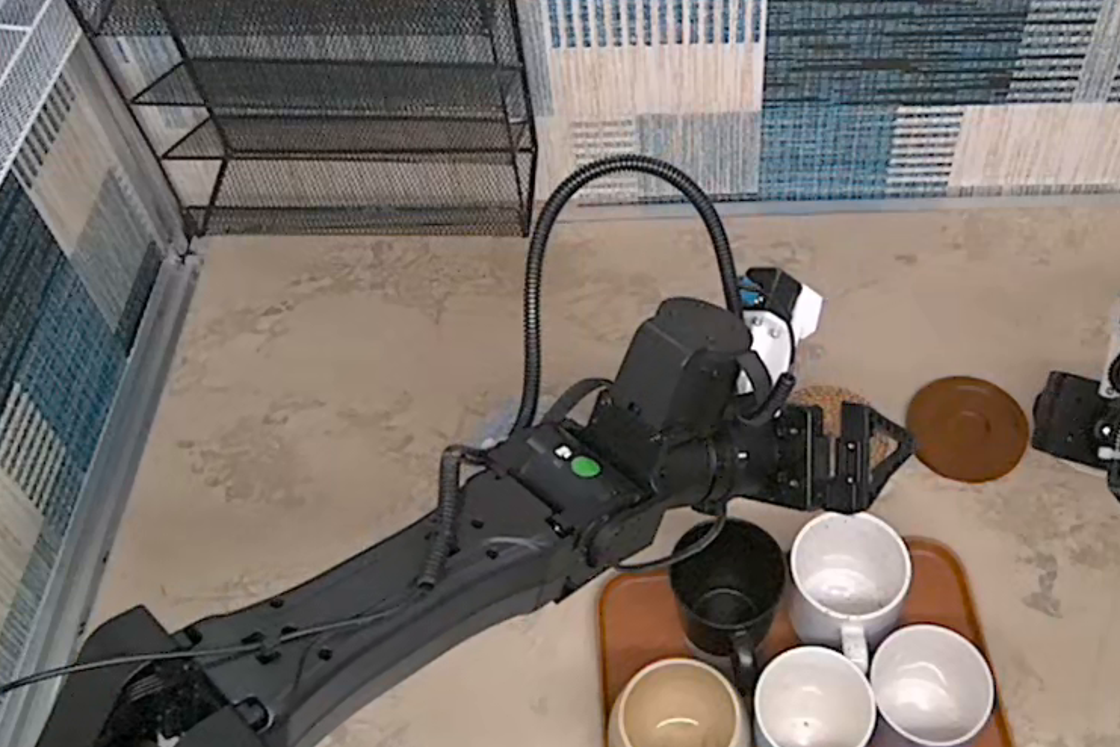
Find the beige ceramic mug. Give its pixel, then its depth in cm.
(680, 728), 86.6 cm
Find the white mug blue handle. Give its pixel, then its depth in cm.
(815, 705), 83.3 cm
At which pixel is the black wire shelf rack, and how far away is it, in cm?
(297, 65), 111.5 cm
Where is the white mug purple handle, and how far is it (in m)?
(933, 687), 0.866 m
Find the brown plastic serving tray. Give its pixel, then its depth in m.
(751, 694), 0.788 m
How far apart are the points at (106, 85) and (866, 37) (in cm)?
73.1
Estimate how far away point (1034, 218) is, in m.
1.229
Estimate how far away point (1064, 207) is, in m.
1.237
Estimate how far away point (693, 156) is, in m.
1.212
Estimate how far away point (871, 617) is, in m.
0.841
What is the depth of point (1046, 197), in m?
1.260
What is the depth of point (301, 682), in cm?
46.4
